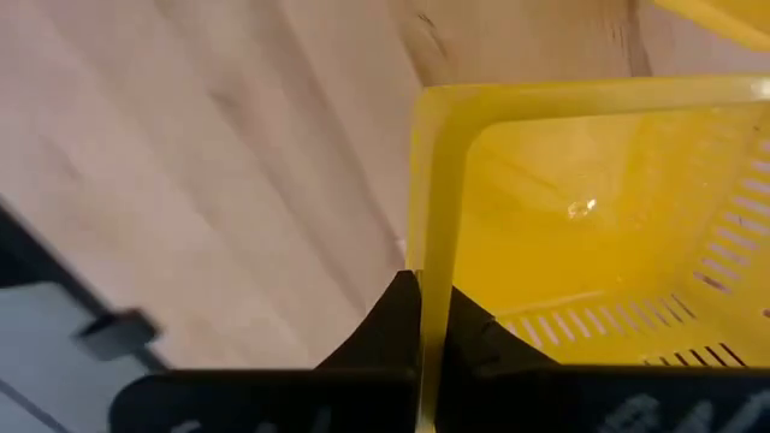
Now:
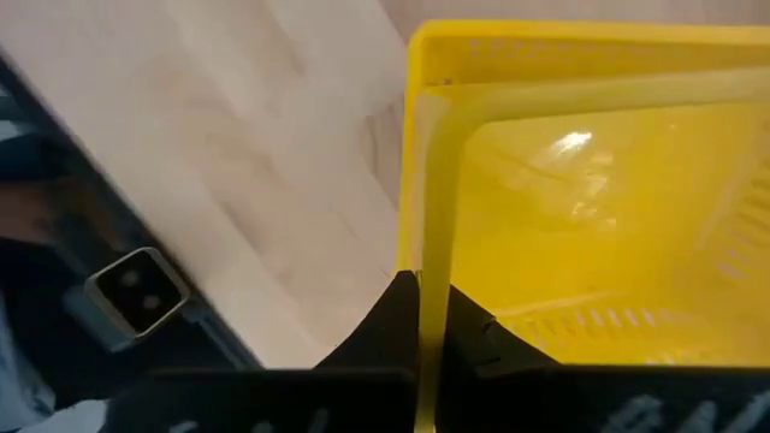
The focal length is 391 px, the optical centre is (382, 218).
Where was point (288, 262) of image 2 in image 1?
out of view
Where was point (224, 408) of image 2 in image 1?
on the gripper
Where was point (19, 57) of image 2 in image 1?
out of view
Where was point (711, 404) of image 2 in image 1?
on the gripper
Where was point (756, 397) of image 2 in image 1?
on the gripper
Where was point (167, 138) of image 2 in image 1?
out of view
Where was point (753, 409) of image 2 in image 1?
on the gripper
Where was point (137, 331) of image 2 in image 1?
out of view
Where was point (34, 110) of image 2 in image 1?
out of view
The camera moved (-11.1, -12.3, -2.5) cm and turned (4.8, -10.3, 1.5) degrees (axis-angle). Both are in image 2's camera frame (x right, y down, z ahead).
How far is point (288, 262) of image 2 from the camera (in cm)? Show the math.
In image 1: out of view, so can't triangulate
Depth by eye ≈ 23.5 cm
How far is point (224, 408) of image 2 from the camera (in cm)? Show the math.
In image 1: it moves with the camera, so can't triangulate
Depth by eye ≈ 3.5 cm
